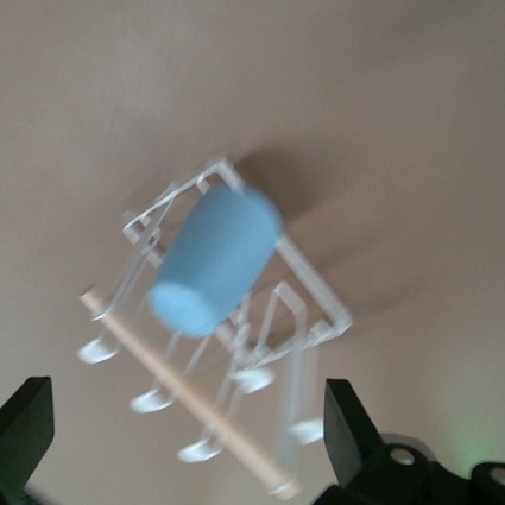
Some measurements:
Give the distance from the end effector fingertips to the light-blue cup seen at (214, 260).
about 16.4 cm
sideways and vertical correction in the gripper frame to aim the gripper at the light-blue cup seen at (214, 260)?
right 0.8 cm, up 2.8 cm
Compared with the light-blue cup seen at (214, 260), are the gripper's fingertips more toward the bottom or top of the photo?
bottom
